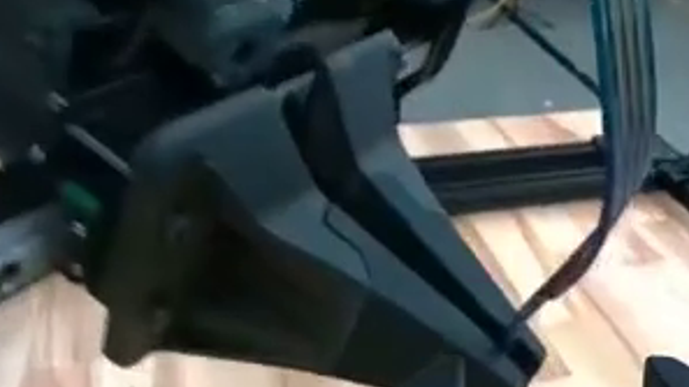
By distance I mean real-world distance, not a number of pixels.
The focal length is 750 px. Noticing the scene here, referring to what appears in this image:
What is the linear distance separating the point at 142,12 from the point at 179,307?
54 millimetres

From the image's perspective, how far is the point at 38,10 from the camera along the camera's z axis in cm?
14.6

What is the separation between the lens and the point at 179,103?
0.497ft

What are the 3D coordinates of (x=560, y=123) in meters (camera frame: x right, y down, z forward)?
(0.223, -0.073, 0.768)

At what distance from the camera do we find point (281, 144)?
5.61 inches

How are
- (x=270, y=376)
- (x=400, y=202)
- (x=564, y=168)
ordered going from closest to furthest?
1. (x=400, y=202)
2. (x=270, y=376)
3. (x=564, y=168)

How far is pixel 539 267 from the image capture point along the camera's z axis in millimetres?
538

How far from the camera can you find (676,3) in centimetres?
454.9

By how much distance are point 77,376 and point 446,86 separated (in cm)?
295.6

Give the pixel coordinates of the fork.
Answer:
(613,45)

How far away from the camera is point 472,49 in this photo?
3.767m

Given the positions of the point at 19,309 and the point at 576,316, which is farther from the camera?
the point at 19,309

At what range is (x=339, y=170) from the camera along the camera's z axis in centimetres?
15.9

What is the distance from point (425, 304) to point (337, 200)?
0.032 metres

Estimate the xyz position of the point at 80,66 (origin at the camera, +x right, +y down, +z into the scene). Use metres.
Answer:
(-0.044, -0.021, 0.145)

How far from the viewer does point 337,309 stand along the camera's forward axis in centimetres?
14.4

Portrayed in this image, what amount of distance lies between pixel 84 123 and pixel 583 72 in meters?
3.534

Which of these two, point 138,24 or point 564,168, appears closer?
point 138,24
